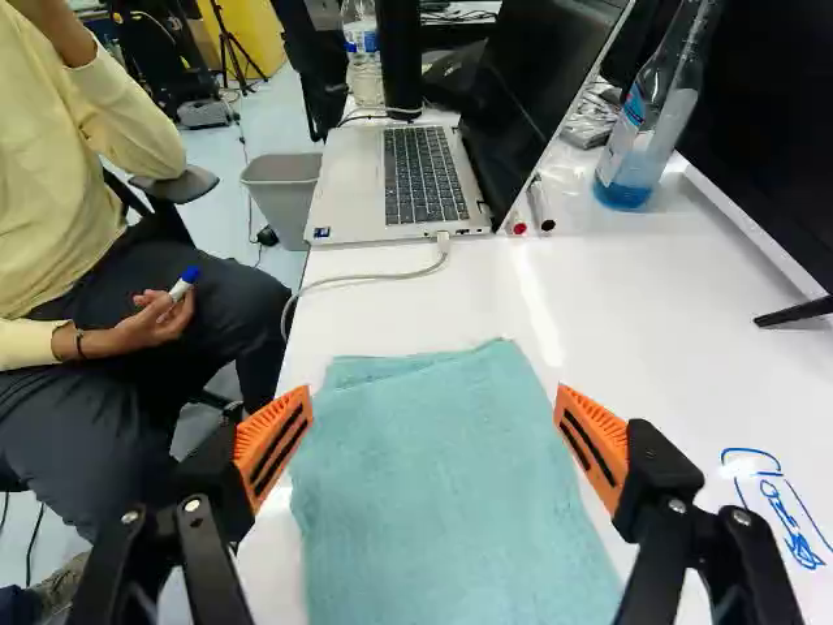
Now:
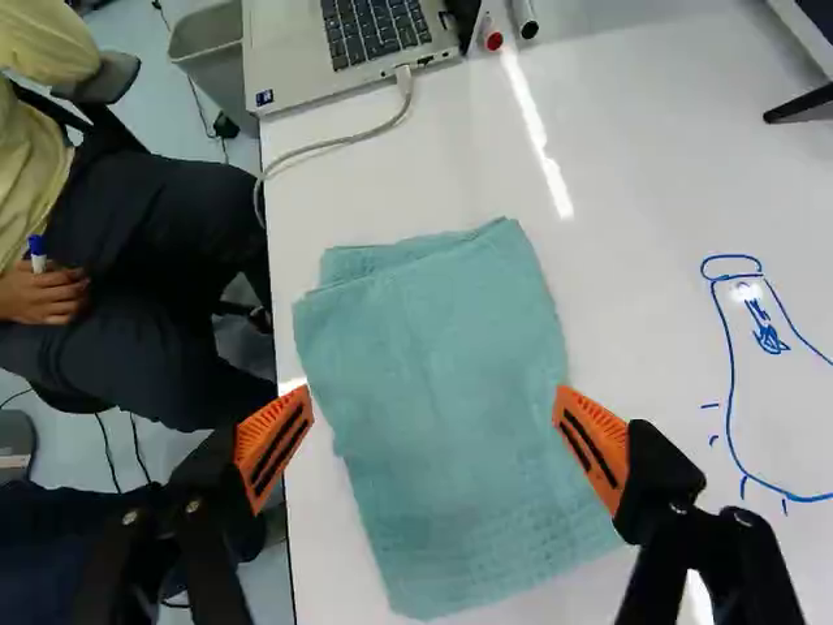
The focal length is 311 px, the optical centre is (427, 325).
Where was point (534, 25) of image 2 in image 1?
[552, 223]
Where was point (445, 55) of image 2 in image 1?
[479, 230]
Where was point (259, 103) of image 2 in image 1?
[316, 235]
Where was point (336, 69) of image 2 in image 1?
[387, 224]
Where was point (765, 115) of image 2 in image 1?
[755, 320]
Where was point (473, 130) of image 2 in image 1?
[497, 291]
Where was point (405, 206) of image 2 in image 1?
[427, 344]
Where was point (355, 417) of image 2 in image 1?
[328, 590]
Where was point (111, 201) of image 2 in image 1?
[140, 278]
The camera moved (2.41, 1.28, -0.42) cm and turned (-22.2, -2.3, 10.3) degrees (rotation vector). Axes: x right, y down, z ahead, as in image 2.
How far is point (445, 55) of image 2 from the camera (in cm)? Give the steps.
Match in image 1: (479, 230)
Lens distortion: small
Corrected for the turn = (479, 230) rotated by (22.2, 2.3, -10.3) degrees = (471, 58)
Shift in x = 471 - 445 = 26 px
Pixels from centre = 471 - 427 = 44 px
Depth = (focal length · move right - pixels from centre · move ahead) / shift = (311 · 2.41 - 44 · (-0.42)) / 26 = (749.51 - (-18.48)) / 26 = 767.99 / 26 = 29.5 cm
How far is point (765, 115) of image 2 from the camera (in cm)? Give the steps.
Match in image 1: (755, 320)
Lens distortion: too large to triangulate
Depth ≈ 24.8 cm
